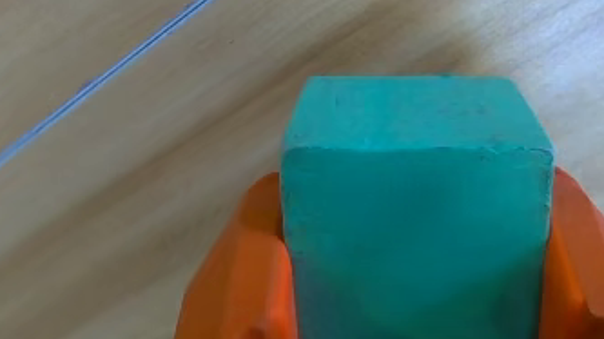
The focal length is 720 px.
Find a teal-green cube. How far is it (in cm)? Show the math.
Pixel: (414, 176)
Edge pixels: (283, 222), (548, 222)
Size in the image = 548 − 283 = 265 px
True size ≈ 4.0 cm
Distance from the camera = focal length × true size / size in the image = 720 × 4.0 / 265 = 10.9 cm
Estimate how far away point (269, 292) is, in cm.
10.3
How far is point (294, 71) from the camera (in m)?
0.164
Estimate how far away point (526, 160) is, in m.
0.105
